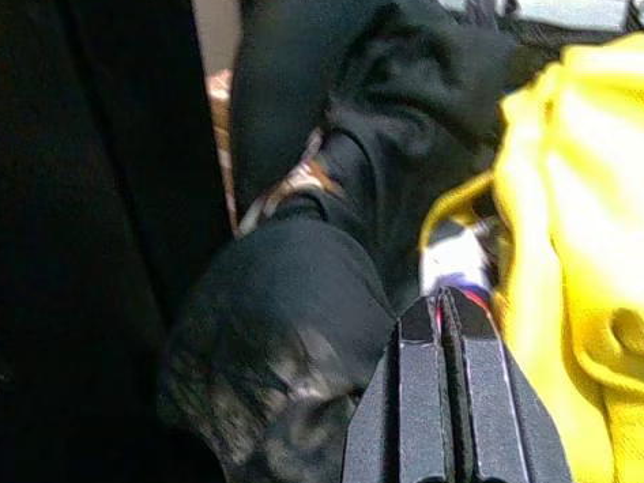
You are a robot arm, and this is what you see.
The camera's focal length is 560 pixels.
Q1. By how much does the camera's distance to the surface at (x=361, y=207) exceed its distance to the surface at (x=196, y=363), in metres? Roughly is fine.
A1. 0.04

Q2. Depth of the surface at (x=332, y=67) from the viewer, in metres? Roughly is fine.
A2. 0.36

Q3. From the camera, how far is the surface at (x=447, y=369), in metres? Roughly is fine.
A3. 0.09

Q4. Camera distance of the surface at (x=467, y=98), in metres? Roughly is fine.
A4. 0.27

Q5. Ranking the surface at (x=365, y=313) and the surface at (x=283, y=202) by distance from the camera, which comes out farther?
A5. surface at (x=283, y=202)

